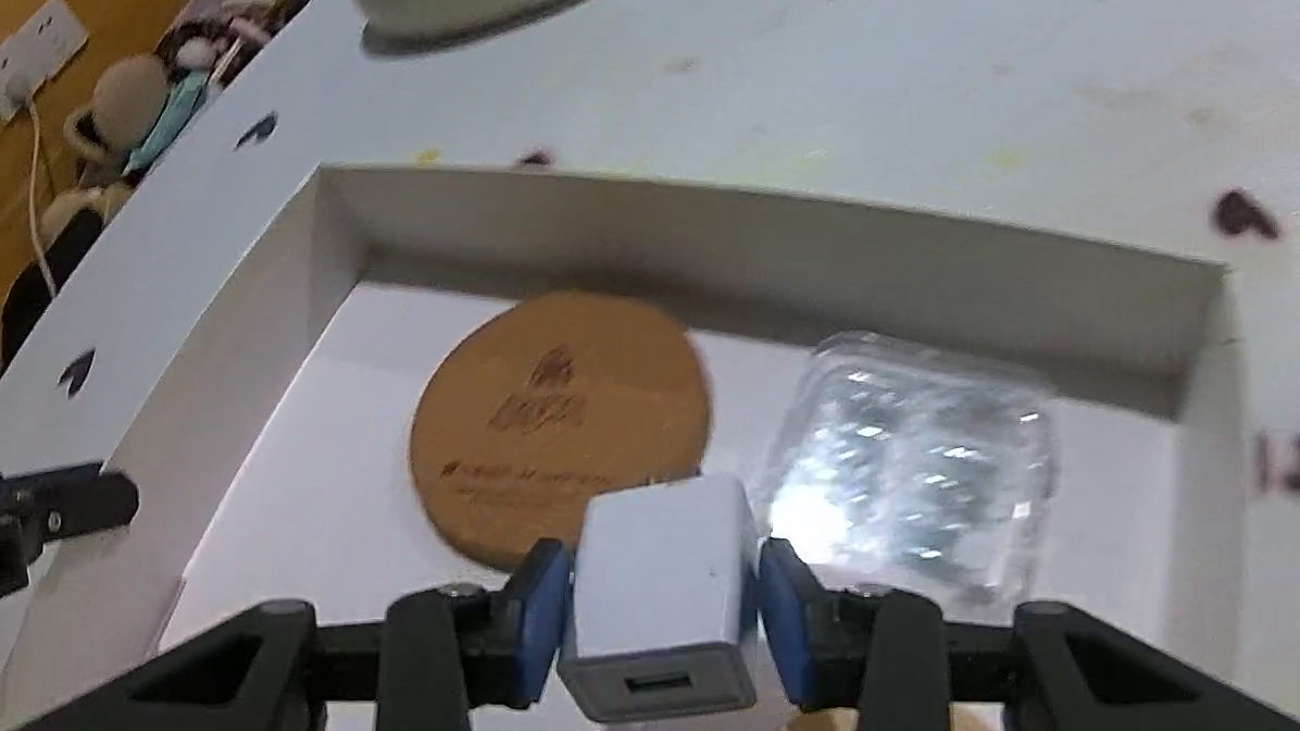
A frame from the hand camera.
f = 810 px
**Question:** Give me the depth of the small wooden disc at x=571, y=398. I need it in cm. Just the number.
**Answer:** 24.7

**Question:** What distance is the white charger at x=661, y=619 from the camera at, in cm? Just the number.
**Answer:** 11.8

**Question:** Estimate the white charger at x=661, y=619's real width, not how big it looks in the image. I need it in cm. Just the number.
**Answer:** 2.9

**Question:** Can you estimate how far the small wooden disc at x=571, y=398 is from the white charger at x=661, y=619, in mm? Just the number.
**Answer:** 135

